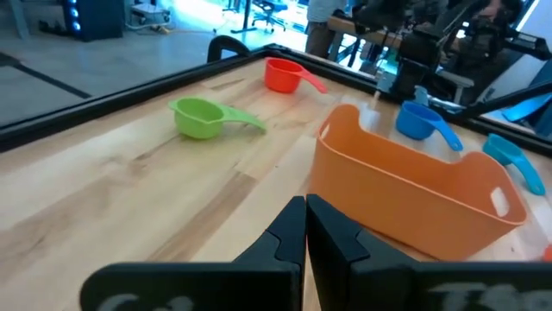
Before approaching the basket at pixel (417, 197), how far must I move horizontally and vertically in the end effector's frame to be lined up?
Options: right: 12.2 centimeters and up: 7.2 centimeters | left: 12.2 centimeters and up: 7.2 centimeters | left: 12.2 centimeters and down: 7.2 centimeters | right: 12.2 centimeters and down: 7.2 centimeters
right: 12.2 centimeters and down: 7.2 centimeters
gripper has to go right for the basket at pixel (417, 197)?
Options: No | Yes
Yes
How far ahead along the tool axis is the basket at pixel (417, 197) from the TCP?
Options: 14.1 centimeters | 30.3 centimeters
14.1 centimeters
